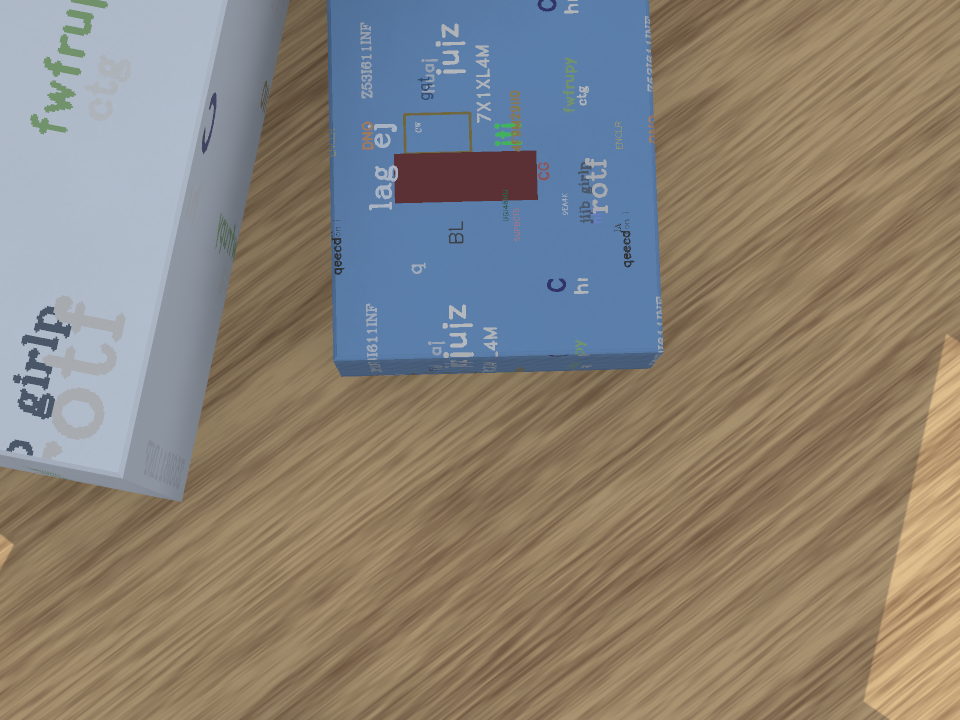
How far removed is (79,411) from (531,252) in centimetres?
9.8

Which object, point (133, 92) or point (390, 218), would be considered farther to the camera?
point (390, 218)

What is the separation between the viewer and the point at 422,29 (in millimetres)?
384

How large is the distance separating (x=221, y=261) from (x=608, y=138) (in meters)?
0.083

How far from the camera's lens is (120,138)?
1.098 ft

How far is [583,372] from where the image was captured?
0.402m

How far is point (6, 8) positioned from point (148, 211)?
0.148ft

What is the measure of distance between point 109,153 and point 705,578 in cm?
15.2

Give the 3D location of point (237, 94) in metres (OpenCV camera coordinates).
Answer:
(-0.047, -0.052, 0.368)

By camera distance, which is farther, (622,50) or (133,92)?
(622,50)

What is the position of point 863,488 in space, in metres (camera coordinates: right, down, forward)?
(0.081, 0.027, 0.400)

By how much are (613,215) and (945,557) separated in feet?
0.333

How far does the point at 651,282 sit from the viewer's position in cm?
37.7

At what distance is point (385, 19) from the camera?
0.384 metres

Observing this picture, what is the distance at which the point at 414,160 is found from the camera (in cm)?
38.0

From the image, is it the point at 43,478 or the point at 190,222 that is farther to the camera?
the point at 43,478

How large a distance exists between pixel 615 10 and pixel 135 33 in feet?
0.332

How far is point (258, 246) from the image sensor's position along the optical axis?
405 mm

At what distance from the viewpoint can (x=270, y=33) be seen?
394 mm

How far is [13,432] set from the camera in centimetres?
32.8

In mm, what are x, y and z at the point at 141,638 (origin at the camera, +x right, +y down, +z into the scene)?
(-70, 58, 394)
